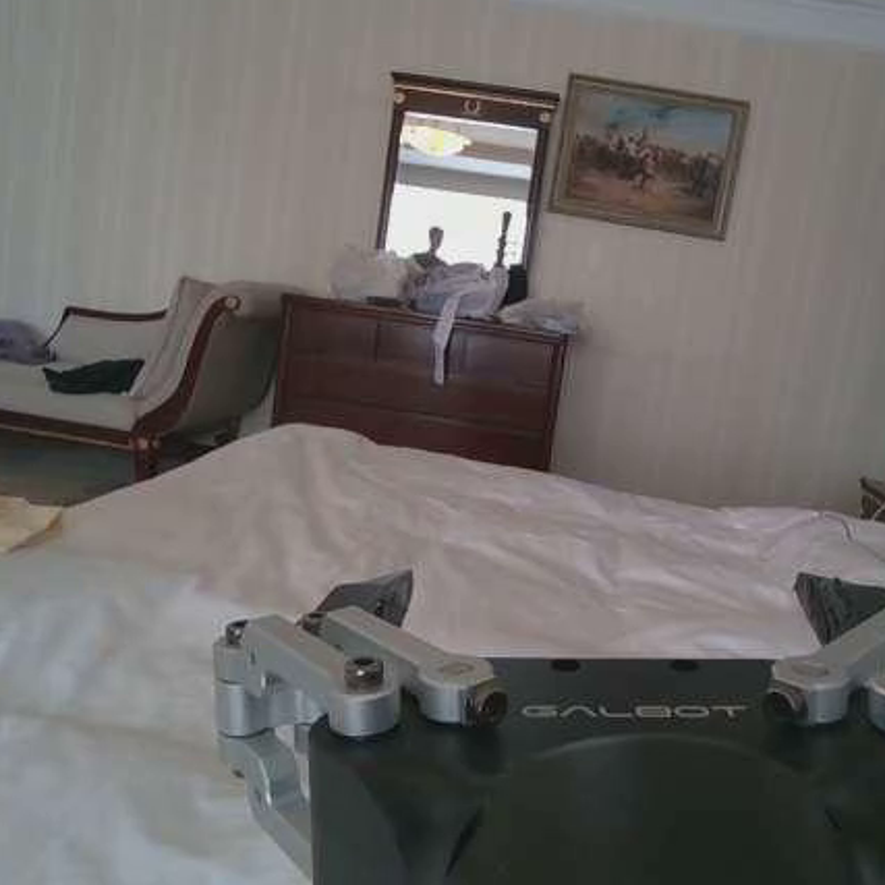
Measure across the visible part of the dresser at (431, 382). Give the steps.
Physical size: about 114.6 cm
Opposite edges: (280, 359), (556, 402)
Size in the image = sqrt((556 - 280)^2 + (402 - 359)^2) = 279 px
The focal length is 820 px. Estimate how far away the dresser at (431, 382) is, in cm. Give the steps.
Depth = focal length * physical size / size in the image = 820 * 114.6 / 279 = 336.8 cm
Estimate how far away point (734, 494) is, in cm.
380.2
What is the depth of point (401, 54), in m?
3.653
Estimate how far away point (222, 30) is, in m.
3.677
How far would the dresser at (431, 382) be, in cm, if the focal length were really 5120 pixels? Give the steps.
Depth = focal length * physical size / size in the image = 5120 * 114.6 / 279 = 2103.1 cm
